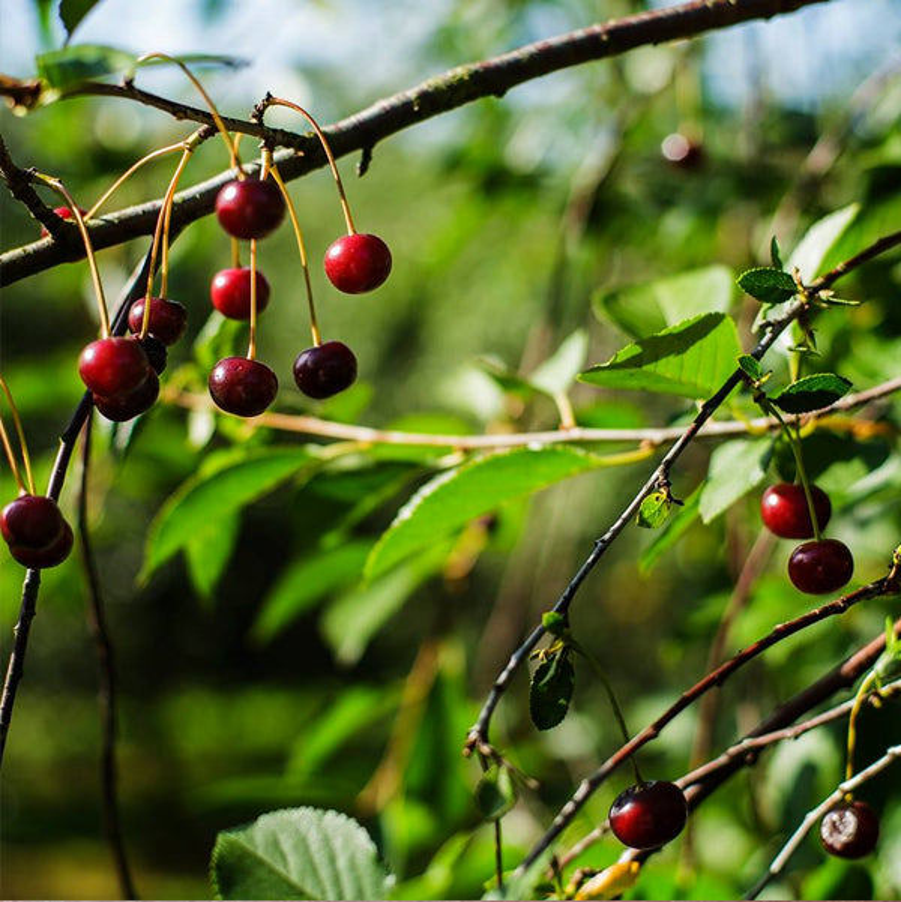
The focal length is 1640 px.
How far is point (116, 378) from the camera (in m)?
0.339
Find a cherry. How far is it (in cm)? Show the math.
Position in the image: (649, 814)
Endpoints: (611, 829), (684, 800)
Size in the image = √((684 - 611)² + (829 - 800)²) = 79 px
Real size ≈ 1.7 cm
Distance = focal length · real size / size in the image = 1640 · 1.7 / 79 = 35.3 cm
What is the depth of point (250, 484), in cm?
55.0
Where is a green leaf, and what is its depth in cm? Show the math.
Position in the image: (473, 497)
Endpoints: (368, 560), (614, 458)
Size in the image = √((614 - 368)² + (560 - 458)²) = 266 px
Real size ≈ 7.6 cm
Distance = focal length · real size / size in the image = 1640 · 7.6 / 266 = 46.9 cm
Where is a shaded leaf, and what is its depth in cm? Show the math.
Position in the image: (298, 859)
Endpoints: (212, 857), (383, 865)
Size in the image = √((383 - 212)² + (865 - 857)²) = 171 px
Real size ≈ 4.3 cm
Distance = focal length · real size / size in the image = 1640 · 4.3 / 171 = 41.2 cm
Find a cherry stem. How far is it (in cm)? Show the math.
Position in the image: (301, 249)
Endpoints: (271, 159), (320, 344)
Size in the image = √((320 - 271)² + (344 - 159)²) = 191 px
Real size ≈ 4.7 cm
Distance = focal length · real size / size in the image = 1640 · 4.7 / 191 = 40.4 cm
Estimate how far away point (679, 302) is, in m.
0.513
